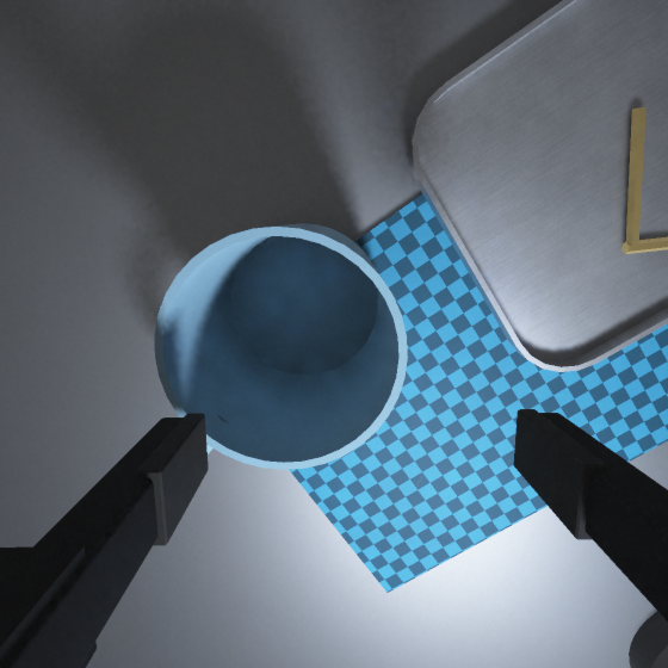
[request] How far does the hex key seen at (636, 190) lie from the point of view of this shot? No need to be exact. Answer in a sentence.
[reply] The camera sees the hex key seen at (636, 190) at a depth of 0.23 m.
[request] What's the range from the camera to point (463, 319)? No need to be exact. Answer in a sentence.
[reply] Looking through the camera, point (463, 319) is about 0.25 m away.
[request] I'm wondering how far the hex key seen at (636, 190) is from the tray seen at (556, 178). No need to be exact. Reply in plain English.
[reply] Straight-line distance, the tray seen at (556, 178) to the hex key seen at (636, 190): 0.04 m.
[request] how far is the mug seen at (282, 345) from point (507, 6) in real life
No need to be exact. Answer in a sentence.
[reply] The mug seen at (282, 345) lies at a distance from point (507, 6) of about 0.20 m.
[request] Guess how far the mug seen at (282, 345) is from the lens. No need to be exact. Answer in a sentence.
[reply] Looking through the camera, the mug seen at (282, 345) is about 0.25 m away.
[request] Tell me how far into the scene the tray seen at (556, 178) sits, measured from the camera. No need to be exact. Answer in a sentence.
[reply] From the viewpoint of this photo, the tray seen at (556, 178) is 0.23 m away.
